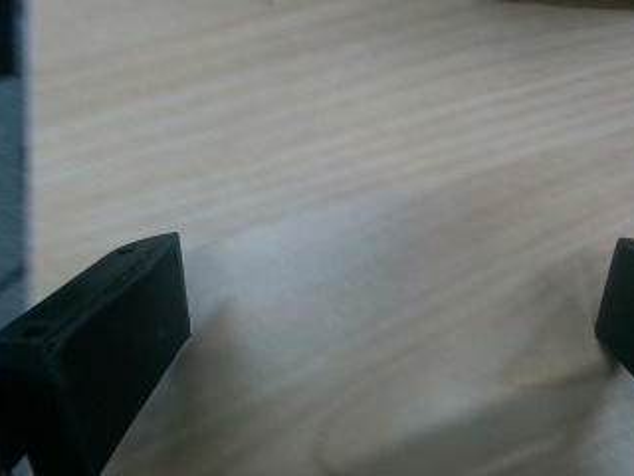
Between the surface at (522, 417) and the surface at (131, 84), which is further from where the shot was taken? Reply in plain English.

Probably the surface at (131, 84).

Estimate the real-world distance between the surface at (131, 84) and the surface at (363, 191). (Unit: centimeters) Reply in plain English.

I'd say 8.4 cm.

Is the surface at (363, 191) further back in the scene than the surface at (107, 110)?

no

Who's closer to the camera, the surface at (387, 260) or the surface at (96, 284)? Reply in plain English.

Closer: the surface at (96, 284)

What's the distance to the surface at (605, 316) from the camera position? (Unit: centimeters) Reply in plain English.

About 8.9 cm from the camera.

